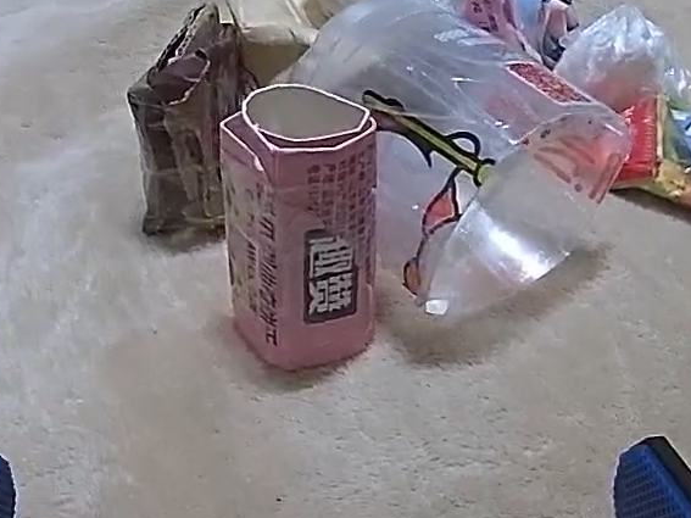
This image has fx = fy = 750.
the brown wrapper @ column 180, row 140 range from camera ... 207 millimetres
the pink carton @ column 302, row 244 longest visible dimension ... 70 millimetres
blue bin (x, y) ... Not in view
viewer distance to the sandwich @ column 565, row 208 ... Not in the image
